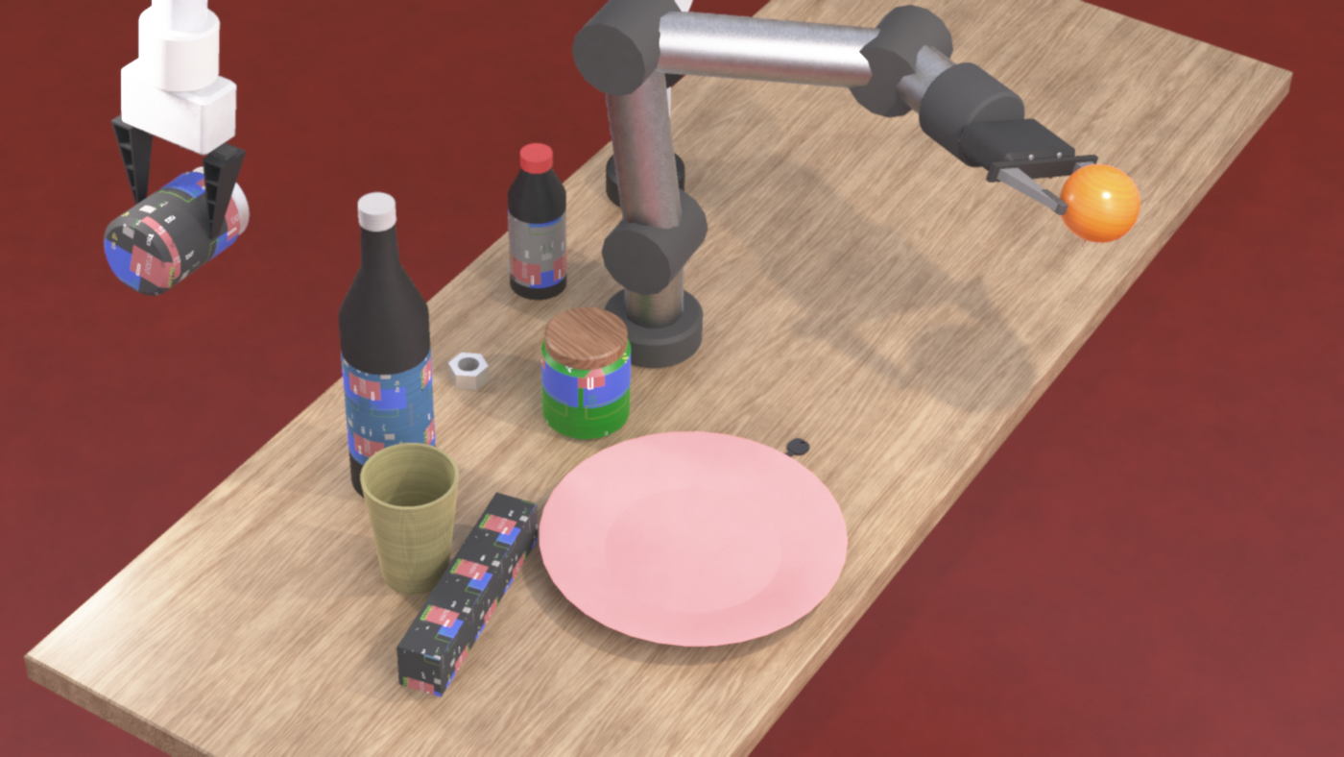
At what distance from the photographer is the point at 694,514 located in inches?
91.09

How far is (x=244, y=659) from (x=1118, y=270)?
955 mm

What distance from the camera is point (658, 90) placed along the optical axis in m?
2.309

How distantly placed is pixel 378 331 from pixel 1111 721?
3.860ft

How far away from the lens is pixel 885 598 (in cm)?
314.6

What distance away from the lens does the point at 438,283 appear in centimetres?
358.2

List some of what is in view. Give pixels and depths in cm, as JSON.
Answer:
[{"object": "nut", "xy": [463, 374], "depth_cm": 243.0}]

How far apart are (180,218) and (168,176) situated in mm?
1395

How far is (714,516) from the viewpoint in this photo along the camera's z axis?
231.2 centimetres

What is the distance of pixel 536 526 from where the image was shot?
89.62 inches

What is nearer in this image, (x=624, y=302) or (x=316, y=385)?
(x=624, y=302)

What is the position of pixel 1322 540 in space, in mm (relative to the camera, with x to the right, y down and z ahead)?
(795, 198, 3237)

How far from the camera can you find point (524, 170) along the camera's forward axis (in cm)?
246.2

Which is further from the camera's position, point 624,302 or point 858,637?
point 858,637

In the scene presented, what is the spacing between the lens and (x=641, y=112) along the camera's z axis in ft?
7.583

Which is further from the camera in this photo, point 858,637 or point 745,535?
point 858,637

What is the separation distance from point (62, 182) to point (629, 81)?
5.513ft

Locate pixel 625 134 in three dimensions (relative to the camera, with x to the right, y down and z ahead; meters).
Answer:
(-0.041, -0.215, 2.328)
